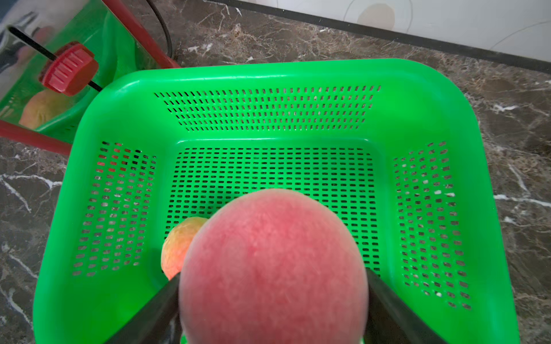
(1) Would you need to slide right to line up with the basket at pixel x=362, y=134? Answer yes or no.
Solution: Yes
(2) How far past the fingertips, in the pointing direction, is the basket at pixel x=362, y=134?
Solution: 18.7 cm more.
